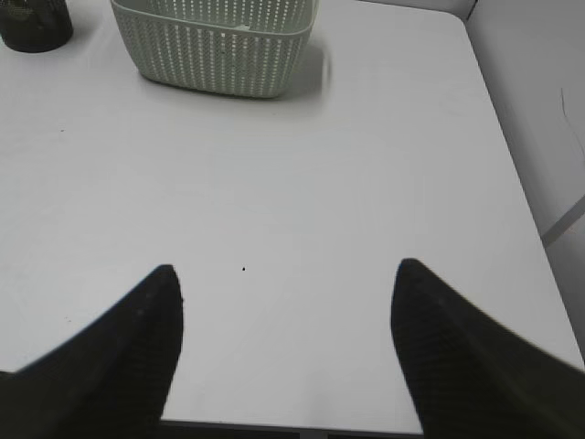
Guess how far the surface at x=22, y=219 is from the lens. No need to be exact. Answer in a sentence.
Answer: Its depth is about 0.37m.
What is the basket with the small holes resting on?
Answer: a white tabletop
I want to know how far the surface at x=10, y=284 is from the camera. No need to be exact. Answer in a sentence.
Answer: It's about 0.34m away.
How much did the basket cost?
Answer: The photo can't tell me what the basket cost.
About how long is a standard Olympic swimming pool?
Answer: An Olympic swimming pool is 50 metres long.
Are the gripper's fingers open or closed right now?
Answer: open
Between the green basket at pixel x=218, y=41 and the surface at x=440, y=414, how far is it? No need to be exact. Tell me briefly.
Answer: Estimated: 0.40m.
